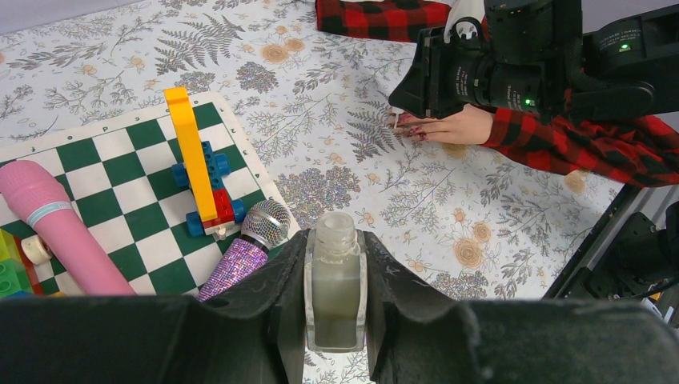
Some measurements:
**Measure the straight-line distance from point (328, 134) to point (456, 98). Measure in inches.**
The distance is about 7.2 in.

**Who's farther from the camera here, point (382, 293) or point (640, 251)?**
Point (640, 251), it's more distant.

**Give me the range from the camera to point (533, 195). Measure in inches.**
It's about 21.0 in away.

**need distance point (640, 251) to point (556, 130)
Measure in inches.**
Looks like 8.1 in.

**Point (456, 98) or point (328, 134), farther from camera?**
That would be point (328, 134).

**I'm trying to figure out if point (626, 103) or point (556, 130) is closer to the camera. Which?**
That's point (626, 103).

